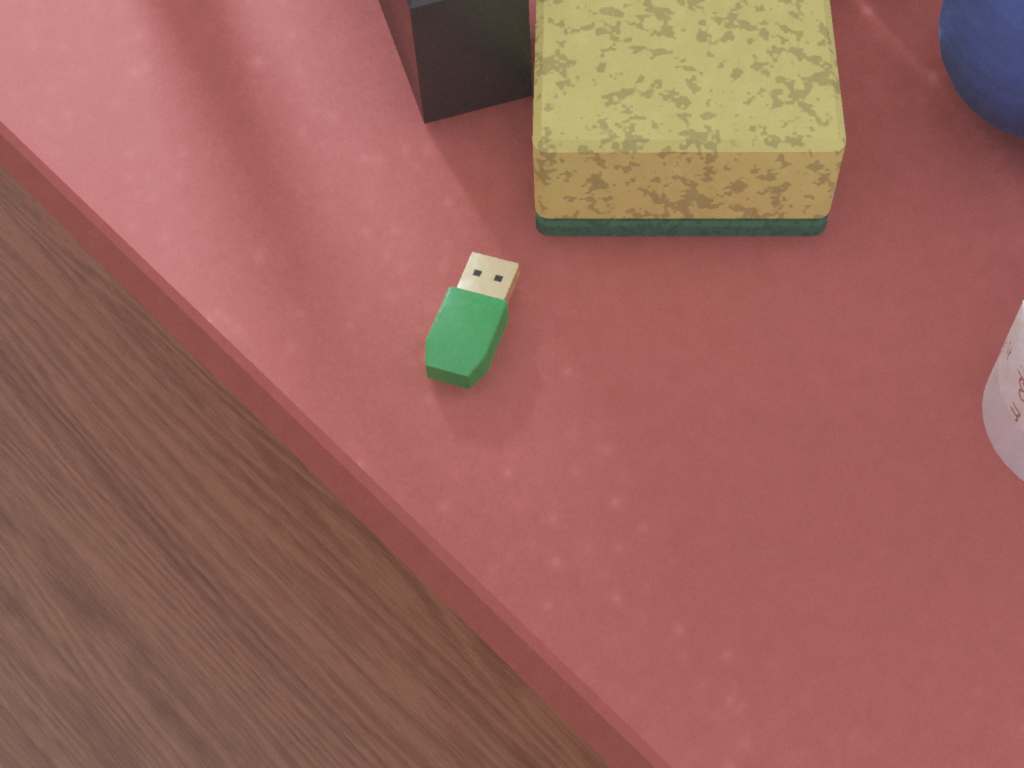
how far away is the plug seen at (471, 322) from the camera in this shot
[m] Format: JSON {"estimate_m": 0.339}
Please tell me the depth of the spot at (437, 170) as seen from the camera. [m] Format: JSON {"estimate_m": 0.373}
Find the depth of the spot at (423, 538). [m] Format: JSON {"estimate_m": 0.321}
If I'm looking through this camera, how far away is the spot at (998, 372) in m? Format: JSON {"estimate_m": 0.318}
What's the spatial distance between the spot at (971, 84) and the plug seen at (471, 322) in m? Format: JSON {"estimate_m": 0.132}
